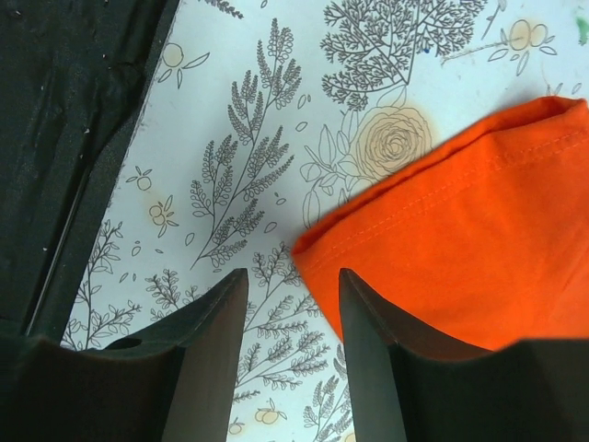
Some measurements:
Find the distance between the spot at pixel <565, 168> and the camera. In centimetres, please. Approximately 18.4cm
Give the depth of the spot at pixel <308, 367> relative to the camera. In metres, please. Approximately 0.200m
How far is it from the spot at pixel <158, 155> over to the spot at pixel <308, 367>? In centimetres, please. Approximately 13.6cm
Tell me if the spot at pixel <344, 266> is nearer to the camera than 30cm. Yes
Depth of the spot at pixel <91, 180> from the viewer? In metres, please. Approximately 0.147m
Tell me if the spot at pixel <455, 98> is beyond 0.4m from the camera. No
